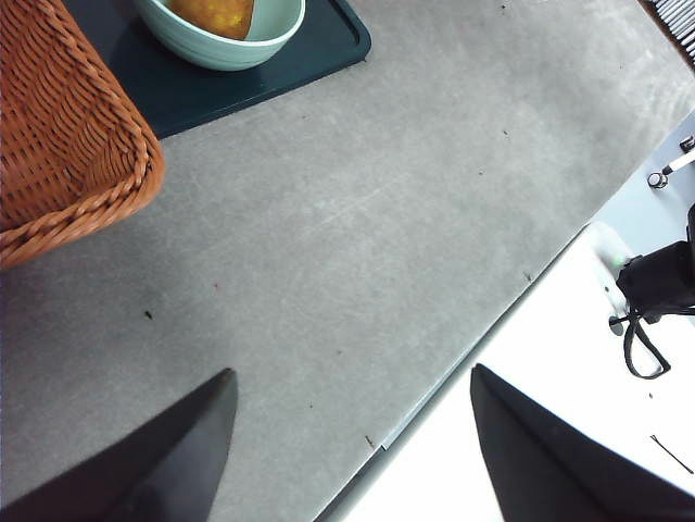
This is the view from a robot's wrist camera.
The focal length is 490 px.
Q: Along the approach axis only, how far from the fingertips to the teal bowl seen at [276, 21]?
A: ~31.0 cm
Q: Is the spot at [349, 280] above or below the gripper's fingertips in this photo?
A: above
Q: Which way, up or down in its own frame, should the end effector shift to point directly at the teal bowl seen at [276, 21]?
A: up
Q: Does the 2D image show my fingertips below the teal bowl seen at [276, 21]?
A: yes
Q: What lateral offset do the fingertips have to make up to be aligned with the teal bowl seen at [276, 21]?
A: left: 6.1 cm
